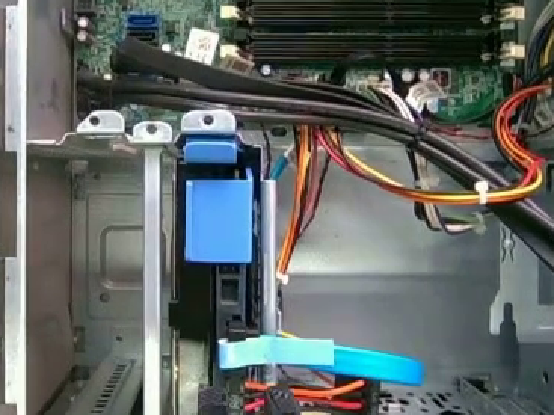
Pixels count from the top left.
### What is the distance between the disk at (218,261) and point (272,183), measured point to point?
3.2 centimetres

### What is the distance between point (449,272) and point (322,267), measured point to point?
7.3 centimetres

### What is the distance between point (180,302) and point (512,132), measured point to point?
21.4 centimetres

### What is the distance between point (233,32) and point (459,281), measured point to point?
19.2 centimetres

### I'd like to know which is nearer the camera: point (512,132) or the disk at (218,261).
The disk at (218,261)

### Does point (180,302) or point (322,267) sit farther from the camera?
Point (322,267)

